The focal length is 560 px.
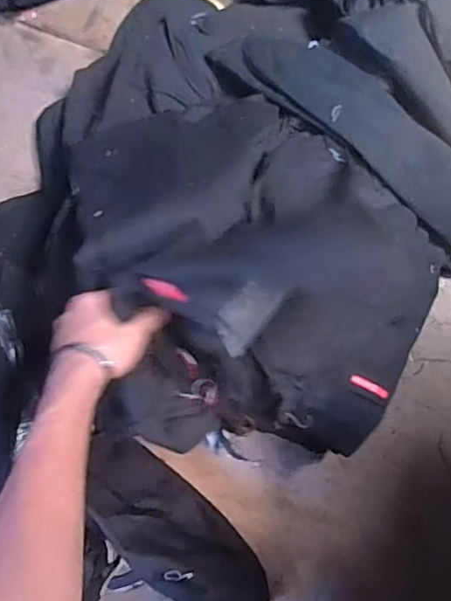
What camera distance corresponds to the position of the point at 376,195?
0.719 metres

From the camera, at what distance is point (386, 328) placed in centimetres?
66.3

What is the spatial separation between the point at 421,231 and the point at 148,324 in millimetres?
423

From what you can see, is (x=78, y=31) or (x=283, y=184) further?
(x=78, y=31)

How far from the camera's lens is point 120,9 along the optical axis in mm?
1017

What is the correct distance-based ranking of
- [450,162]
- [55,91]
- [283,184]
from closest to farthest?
[283,184] < [450,162] < [55,91]

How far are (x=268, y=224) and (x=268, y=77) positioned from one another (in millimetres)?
261

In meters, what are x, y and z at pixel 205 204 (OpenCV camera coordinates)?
(-0.020, -0.106, 0.623)

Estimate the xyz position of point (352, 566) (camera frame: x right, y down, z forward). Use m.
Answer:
(0.156, 0.323, 0.673)

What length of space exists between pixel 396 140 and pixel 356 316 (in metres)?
0.277

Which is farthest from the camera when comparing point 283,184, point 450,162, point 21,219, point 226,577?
point 21,219

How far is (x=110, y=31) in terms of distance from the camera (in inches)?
39.38

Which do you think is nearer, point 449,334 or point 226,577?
point 226,577

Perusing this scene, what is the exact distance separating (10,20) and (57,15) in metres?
0.085

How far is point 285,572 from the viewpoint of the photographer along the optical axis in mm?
679

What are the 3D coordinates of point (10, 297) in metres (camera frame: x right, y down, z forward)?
(-0.268, -0.005, 0.748)

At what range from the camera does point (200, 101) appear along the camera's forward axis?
2.692 ft

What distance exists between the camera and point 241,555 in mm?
644

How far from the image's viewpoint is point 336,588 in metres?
0.664

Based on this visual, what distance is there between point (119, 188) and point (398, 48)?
47.2cm

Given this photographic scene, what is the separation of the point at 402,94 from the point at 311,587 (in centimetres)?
66.2

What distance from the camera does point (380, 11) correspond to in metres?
0.826
